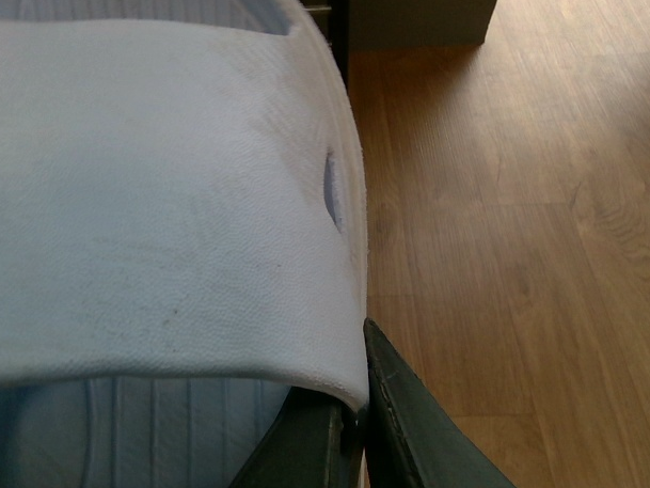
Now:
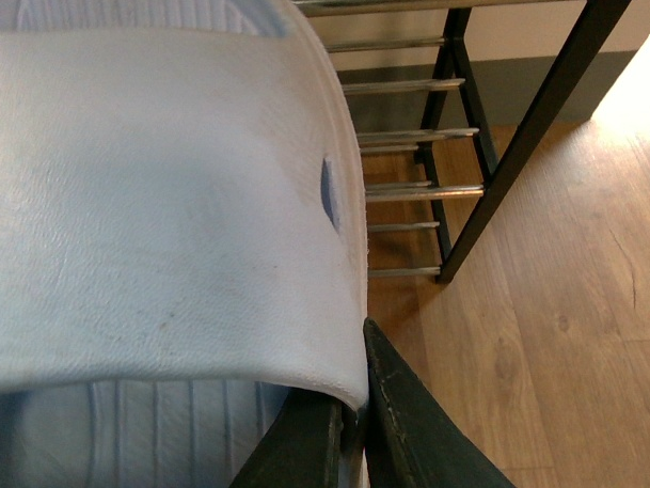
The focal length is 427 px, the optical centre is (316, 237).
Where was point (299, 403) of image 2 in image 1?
on the gripper
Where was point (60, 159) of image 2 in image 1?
moved
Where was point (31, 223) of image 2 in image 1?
moved
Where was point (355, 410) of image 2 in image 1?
on the gripper
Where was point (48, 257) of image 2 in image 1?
moved
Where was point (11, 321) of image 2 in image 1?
moved
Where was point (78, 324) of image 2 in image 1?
moved
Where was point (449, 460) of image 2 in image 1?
on the gripper
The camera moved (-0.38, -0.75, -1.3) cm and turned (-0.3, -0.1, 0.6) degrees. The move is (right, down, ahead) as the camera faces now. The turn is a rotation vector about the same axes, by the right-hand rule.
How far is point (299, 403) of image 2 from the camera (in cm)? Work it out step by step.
In image 1: it moves with the camera, so can't triangulate
Depth ~ 6.7 cm
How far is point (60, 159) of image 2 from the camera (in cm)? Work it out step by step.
In image 1: it moved, so can't triangulate
Depth ~ 6.8 cm
